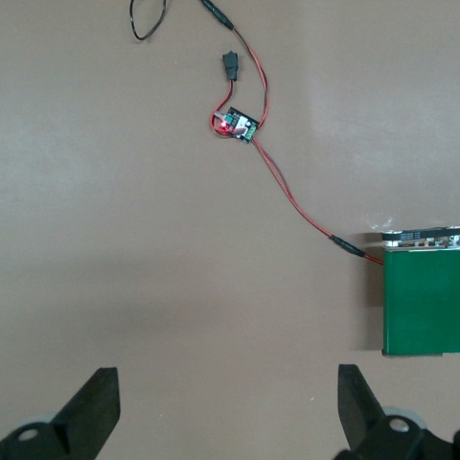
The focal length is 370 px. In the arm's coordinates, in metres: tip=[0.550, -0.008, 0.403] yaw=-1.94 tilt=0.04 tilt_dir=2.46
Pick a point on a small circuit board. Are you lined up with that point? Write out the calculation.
Small circuit board: at (243, 126)
Going straight down, the gripper lands at: (250, 241)
Gap right in the picture: about -0.006 m
Gap up in the picture: about 0.170 m
Picture right, in the arm's axes = (cos(yaw), sin(yaw)) = (cos(-1.94), sin(-1.94)) = (-0.361, -0.933)
Picture up, in the arm's axes = (-sin(yaw), cos(yaw)) = (0.933, -0.361)
Move = gap right * picture right + gap up * picture up = -0.006 * (-0.361, -0.933) + 0.170 * (0.933, -0.361) = (0.161, -0.056) m
New position = tip + move = (0.550, -0.008) + (0.161, -0.056) = (0.711, -0.064) m
Distance to move = sqrt(0.161^2 + (-0.056)^2) = 0.170 m
Lined up (within 0.02 m)? 0.170 >= 0.02, so no
